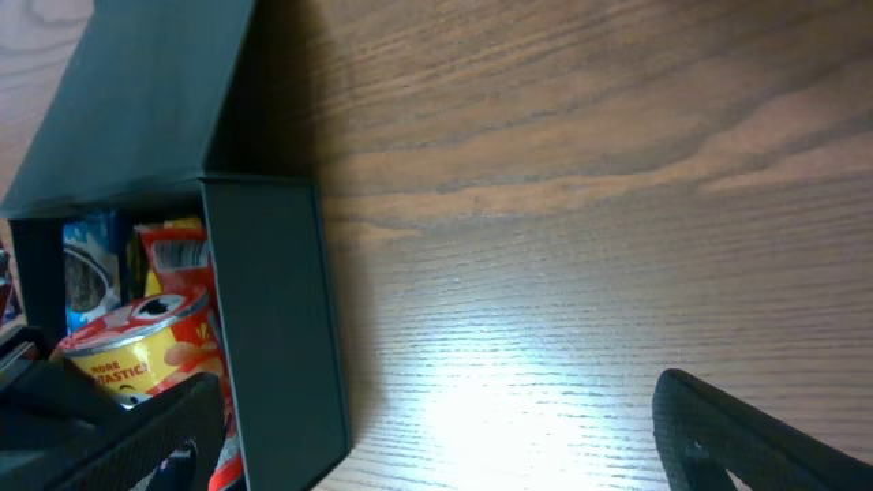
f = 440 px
How far does the camera sit from the lid at pixel (123, 141)?
Answer: 25.0 cm
Before approaching the lid at pixel (123, 141), how far must I move horizontally and vertically to be lined up?
Answer: 17.8 cm left and 2.0 cm up
